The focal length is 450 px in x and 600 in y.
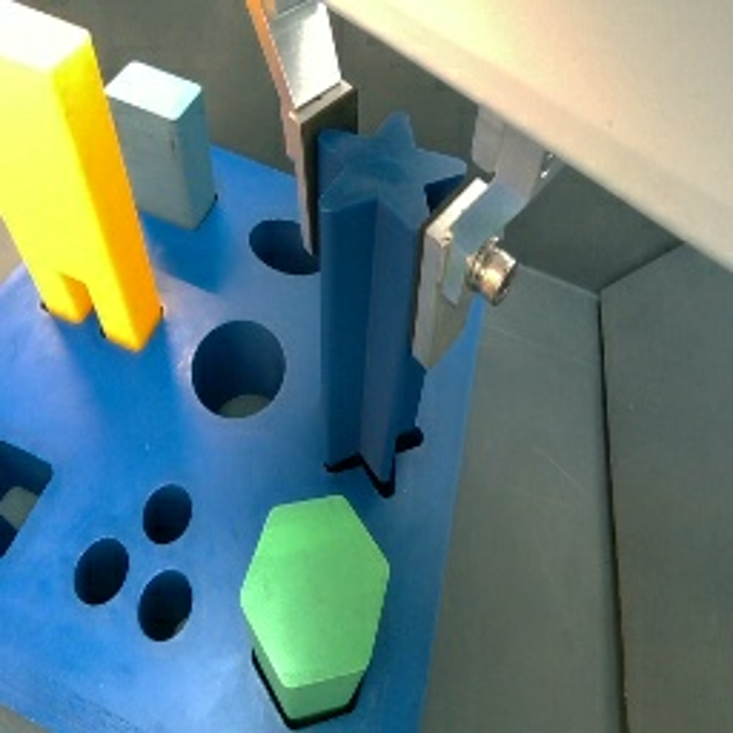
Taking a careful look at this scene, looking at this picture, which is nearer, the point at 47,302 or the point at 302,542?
the point at 302,542

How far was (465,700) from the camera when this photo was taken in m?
0.203

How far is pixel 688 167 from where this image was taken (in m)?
0.059

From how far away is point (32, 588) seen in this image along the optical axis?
158 mm

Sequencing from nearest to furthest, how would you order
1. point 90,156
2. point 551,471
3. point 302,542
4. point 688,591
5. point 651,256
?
point 302,542
point 90,156
point 688,591
point 551,471
point 651,256

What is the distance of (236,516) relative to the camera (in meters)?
0.178

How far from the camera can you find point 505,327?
310mm

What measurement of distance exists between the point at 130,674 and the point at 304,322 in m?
0.133

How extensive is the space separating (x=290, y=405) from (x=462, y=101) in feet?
0.664

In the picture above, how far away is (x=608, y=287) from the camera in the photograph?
32.4cm

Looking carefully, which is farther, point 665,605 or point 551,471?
point 551,471

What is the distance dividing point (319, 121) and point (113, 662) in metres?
0.151

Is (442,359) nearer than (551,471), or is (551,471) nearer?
(442,359)

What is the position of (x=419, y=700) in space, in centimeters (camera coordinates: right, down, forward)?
(2.2, 8.9, 15.8)

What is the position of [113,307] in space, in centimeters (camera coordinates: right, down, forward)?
(-10.7, -1.9, 19.4)

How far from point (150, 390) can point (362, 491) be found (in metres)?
0.101

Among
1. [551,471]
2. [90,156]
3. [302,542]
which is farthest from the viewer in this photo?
[551,471]

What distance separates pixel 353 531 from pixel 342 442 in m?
0.051

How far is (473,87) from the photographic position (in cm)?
7.9

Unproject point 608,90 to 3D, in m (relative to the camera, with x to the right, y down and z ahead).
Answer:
(0.035, -0.029, 0.063)

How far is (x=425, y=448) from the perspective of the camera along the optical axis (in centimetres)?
20.3

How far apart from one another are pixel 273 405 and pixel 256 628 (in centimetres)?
9.7

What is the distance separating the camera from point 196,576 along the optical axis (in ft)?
0.545
